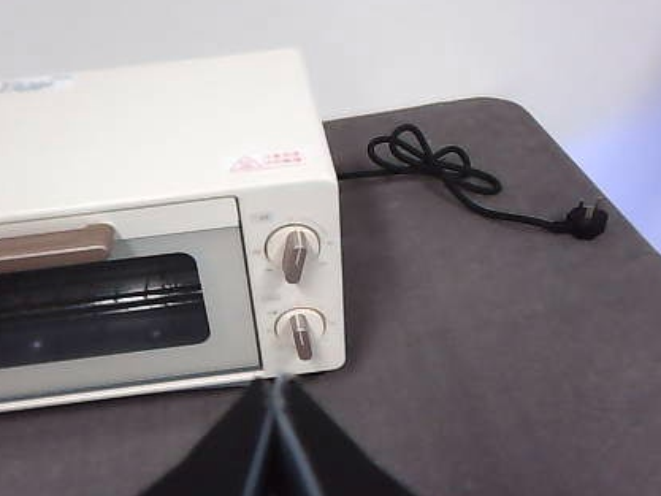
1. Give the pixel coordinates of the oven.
x=78, y=228
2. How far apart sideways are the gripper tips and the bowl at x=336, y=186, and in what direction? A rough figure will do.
This image doesn't seem to have a bowl in it.
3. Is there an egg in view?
no
